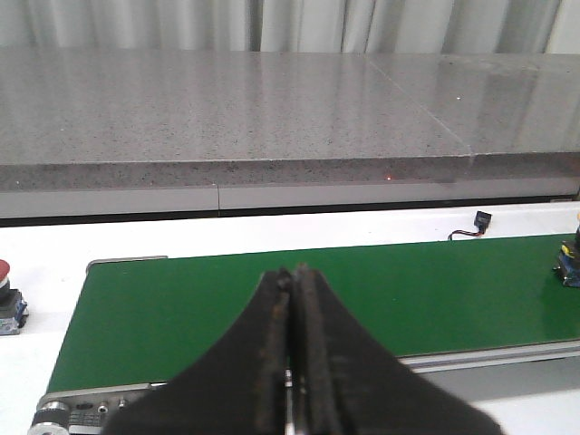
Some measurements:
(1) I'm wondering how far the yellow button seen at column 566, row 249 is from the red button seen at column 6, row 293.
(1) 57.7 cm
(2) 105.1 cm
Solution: 1
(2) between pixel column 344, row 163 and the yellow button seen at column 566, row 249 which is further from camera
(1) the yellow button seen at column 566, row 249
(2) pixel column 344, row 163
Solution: 2
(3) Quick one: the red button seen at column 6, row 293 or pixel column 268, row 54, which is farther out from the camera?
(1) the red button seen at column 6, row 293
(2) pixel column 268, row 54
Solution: 2
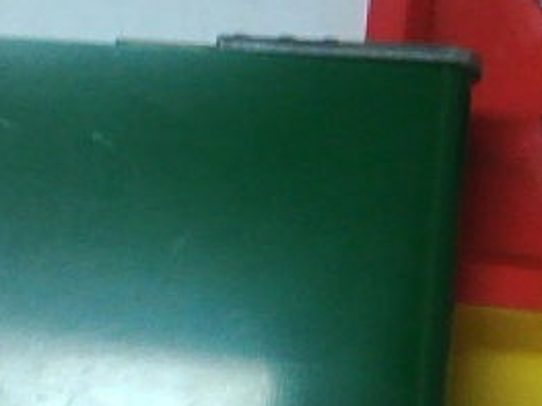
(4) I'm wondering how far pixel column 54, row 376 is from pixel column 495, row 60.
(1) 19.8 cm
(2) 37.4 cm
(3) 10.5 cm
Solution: 1
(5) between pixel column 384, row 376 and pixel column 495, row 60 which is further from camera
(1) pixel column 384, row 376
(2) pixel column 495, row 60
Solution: 2
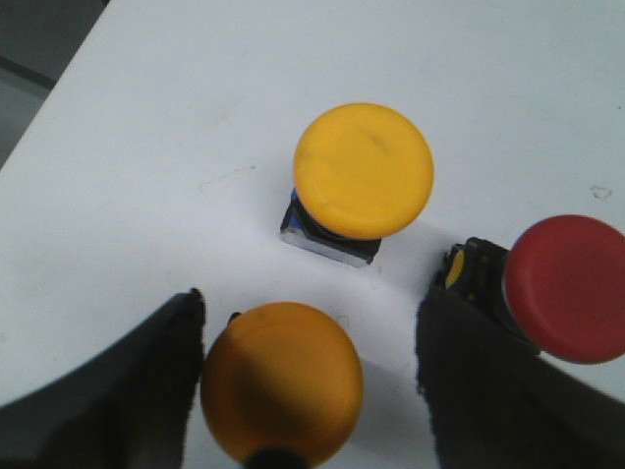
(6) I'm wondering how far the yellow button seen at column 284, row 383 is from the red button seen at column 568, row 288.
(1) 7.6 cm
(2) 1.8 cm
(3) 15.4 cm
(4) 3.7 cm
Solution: 1
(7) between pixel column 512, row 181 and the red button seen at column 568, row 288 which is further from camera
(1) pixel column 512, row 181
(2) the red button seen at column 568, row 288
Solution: 1
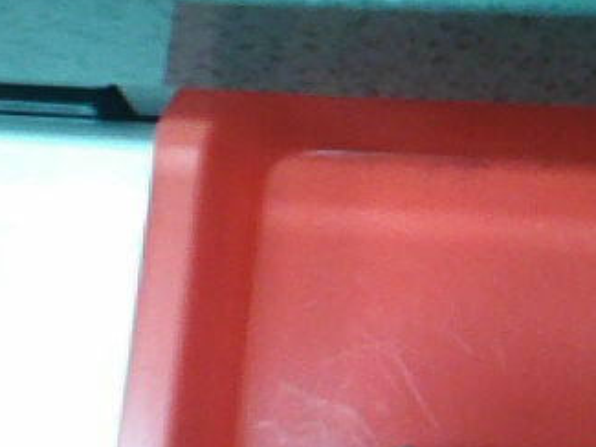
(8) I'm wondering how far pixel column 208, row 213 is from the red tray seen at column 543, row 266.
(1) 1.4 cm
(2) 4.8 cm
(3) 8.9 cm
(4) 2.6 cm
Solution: 3
